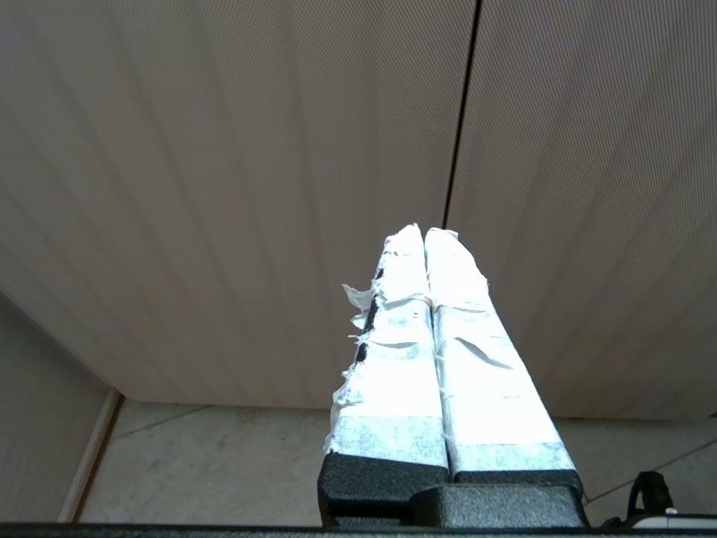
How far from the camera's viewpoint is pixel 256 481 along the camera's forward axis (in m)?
0.70

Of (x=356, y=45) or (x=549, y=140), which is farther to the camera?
(x=549, y=140)

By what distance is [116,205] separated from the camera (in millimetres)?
381

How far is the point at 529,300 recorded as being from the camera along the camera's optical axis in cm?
44.6

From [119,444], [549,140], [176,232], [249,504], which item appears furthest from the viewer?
[119,444]

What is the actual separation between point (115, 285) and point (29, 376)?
23.7 centimetres

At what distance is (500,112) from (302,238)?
0.18 m

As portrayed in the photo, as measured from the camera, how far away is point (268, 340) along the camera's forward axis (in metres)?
0.54

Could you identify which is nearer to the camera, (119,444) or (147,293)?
(147,293)

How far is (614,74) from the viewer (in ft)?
0.86

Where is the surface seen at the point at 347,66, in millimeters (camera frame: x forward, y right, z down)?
(271, -5, -112)

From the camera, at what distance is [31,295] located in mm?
504

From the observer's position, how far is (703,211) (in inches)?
13.35

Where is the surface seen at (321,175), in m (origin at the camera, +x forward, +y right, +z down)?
(0.338, -0.025, -0.064)

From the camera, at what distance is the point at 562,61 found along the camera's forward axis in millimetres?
258

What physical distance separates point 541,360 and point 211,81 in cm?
44.7

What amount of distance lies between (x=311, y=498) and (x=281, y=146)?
0.55 meters

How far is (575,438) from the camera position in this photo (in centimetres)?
71.6

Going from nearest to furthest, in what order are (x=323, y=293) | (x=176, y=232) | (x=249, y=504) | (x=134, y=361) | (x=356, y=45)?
1. (x=356, y=45)
2. (x=176, y=232)
3. (x=323, y=293)
4. (x=134, y=361)
5. (x=249, y=504)

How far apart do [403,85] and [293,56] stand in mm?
63

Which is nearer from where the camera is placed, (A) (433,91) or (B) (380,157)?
(A) (433,91)

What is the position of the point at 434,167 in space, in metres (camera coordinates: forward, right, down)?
(0.324, 0.051, -0.068)

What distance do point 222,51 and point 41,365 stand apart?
531 mm
